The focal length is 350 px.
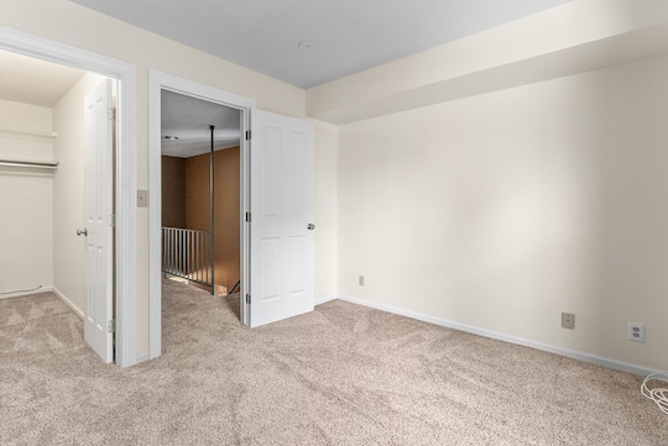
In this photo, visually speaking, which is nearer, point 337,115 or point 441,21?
point 441,21

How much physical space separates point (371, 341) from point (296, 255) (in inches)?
47.3

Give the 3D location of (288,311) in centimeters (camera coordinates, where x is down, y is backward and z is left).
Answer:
(91, -361, 46)

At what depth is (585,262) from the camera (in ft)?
8.68

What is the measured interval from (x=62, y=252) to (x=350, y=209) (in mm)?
3463

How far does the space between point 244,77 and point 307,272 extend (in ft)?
6.73

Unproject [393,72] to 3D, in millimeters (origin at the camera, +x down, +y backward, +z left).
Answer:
(-1323, -3050, -525)

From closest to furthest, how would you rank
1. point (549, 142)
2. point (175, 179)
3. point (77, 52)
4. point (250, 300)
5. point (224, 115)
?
point (77, 52) < point (549, 142) < point (250, 300) < point (224, 115) < point (175, 179)

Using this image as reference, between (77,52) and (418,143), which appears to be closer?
(77,52)

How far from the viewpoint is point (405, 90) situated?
118 inches

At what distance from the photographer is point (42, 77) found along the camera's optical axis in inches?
133

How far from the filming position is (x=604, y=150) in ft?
8.33

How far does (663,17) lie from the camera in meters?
1.91

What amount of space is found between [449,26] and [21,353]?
3.96 meters

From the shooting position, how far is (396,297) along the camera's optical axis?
149 inches

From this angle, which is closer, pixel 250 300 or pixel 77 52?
pixel 77 52

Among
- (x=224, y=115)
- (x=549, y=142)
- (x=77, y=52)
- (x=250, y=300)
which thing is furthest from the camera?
(x=224, y=115)

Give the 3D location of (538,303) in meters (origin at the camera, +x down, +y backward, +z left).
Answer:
(0.65, -2.87, -1.65)

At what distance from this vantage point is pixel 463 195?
10.7 feet

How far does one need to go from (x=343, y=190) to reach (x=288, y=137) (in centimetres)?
100

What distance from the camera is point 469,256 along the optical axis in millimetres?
3237

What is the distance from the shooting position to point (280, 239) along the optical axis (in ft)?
11.6

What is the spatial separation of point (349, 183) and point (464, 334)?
203 centimetres
